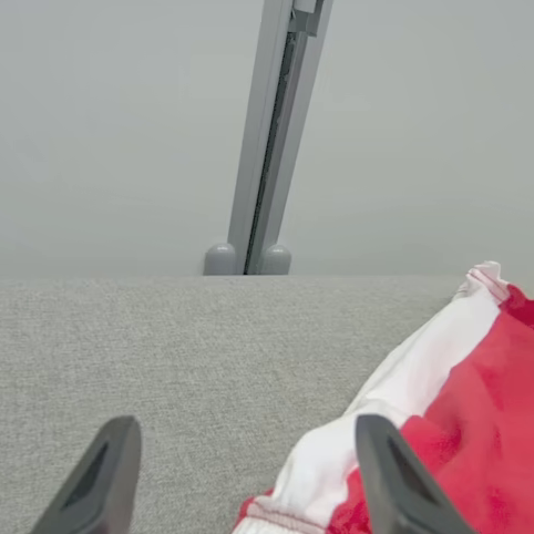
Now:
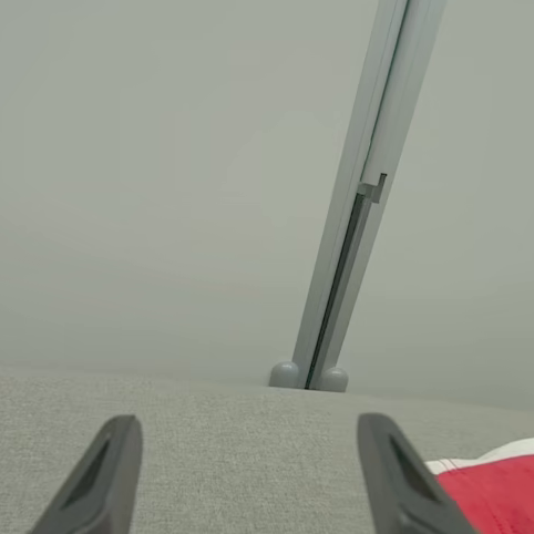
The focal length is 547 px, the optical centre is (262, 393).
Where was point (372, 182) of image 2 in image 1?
[307, 8]
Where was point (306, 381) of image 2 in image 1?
[244, 263]
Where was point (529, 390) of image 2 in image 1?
[478, 253]
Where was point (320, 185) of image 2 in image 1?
[244, 16]
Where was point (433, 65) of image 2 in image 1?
out of view
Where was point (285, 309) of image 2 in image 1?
[214, 180]
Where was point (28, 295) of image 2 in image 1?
out of view
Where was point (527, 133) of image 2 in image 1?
out of view
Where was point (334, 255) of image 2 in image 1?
[265, 108]
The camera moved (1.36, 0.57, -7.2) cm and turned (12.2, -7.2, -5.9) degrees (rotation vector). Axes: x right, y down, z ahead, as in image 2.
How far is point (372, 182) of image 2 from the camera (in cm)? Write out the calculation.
In image 1: (307, 8)
Lens distortion: too large to triangulate
Estimated depth ≈ 66.0 cm
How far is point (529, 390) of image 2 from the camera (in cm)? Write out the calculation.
In image 1: (478, 253)
Lens distortion: small
Corrected for the turn = (478, 253) rotated by (-12.2, 7.2, 5.9) degrees = (563, 395)
Shift in x = 563 − 529 = 34 px
Pixels from centre = 563 − 262 = 301 px
Depth = (focal length × move right − pixels from centre × move ahead) / shift = (547 × 1.36 − 301 × (-7.2)) / 34 = (743.92 − (-2167.2)) / 34 = 2911.12 / 34 = 85.6 cm
